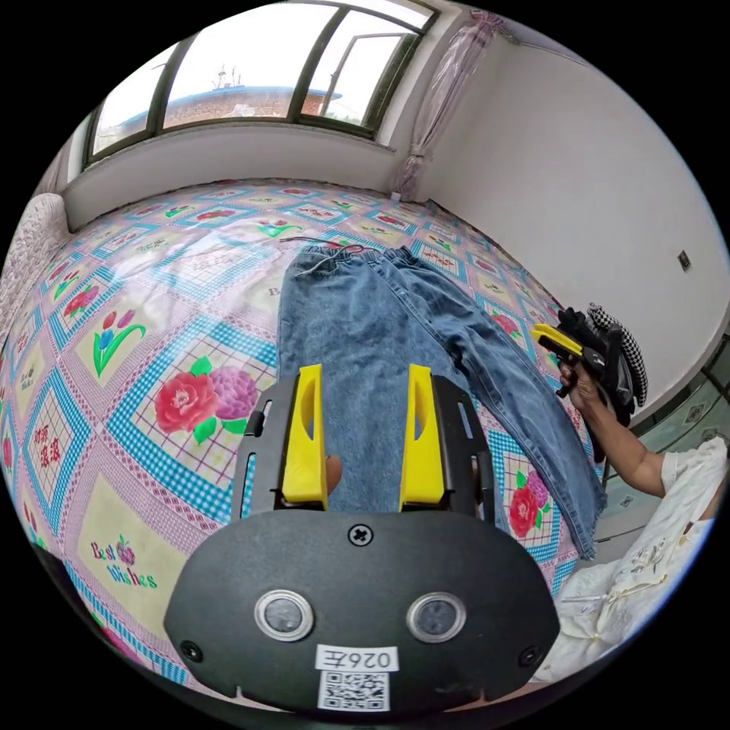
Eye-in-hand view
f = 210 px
- Give me the depth of pixel (481,237).
- ~1312 mm.
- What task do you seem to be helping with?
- Folding a pair of jeans
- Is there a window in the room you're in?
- Yes, there is a window at the back of the room.
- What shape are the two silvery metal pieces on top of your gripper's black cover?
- Round, like discs
- Is pixel (443,225) more in the foreground than pixel (200,269)?
- No.
- From this vantage point, how far off is the light blue jeans seen at (365,319)?
- ~371 mm.
- Estimate the distance between the camera and pixel (201,296).
- ~319 mm.
